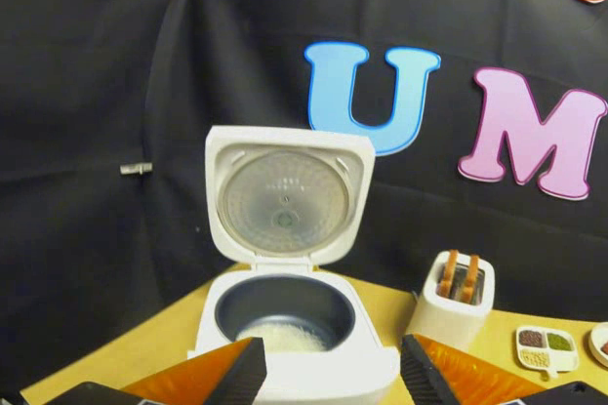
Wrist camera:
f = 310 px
width of the lid @ column 286, row 173: 24 cm
